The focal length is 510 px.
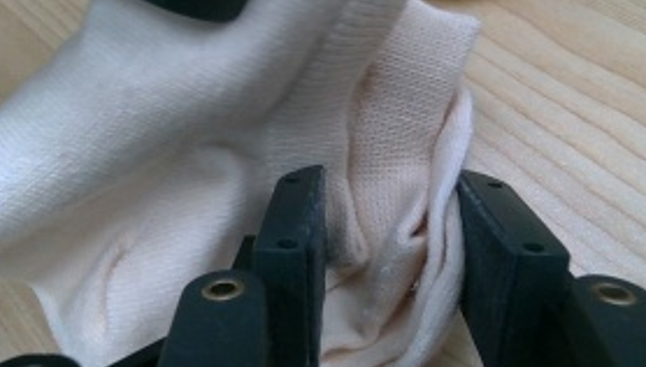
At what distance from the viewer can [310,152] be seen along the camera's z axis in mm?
93

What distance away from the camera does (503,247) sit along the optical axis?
7.0 cm

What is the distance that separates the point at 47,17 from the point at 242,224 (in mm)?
125

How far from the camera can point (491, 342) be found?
7.3 cm

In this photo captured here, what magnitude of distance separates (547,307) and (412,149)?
1.63 inches

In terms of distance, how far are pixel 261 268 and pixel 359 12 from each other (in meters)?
0.039

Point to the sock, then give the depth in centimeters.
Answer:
(207, 175), 9.3 centimeters

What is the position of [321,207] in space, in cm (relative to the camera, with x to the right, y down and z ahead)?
(0.0, 0.4, 8.9)

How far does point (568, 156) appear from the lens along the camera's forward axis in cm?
12.5

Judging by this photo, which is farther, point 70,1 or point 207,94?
point 70,1

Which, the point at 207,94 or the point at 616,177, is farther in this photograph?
the point at 616,177

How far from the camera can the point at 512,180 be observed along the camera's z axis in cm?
12.3

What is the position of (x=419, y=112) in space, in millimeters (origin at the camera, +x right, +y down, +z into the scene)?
(19, -14, 97)

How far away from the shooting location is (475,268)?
81 mm

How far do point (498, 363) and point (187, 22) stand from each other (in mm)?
66

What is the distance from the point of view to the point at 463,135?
0.102 m

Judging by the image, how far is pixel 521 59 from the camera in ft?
0.467

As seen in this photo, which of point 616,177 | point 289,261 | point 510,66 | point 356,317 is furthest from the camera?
point 510,66
